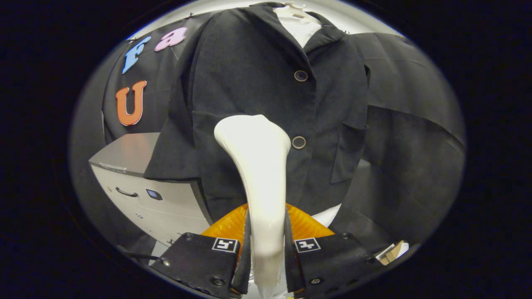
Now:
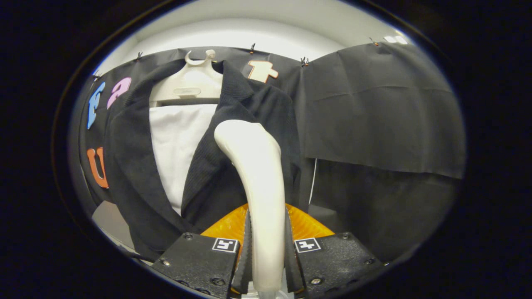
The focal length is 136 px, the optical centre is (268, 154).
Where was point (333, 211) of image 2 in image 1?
[368, 163]
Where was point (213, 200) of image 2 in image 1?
[327, 59]
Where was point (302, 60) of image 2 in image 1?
[345, 31]
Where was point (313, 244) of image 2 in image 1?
on the gripper
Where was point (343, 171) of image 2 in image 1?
[382, 120]
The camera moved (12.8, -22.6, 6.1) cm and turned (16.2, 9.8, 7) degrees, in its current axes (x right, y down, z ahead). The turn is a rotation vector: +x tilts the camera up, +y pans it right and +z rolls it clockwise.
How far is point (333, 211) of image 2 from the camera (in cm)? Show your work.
In image 1: (368, 163)
Lens distortion: too large to triangulate
Estimated depth: about 70.8 cm
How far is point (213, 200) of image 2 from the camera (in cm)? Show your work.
In image 1: (327, 59)
Lens distortion: too large to triangulate
Estimated depth: about 17.2 cm
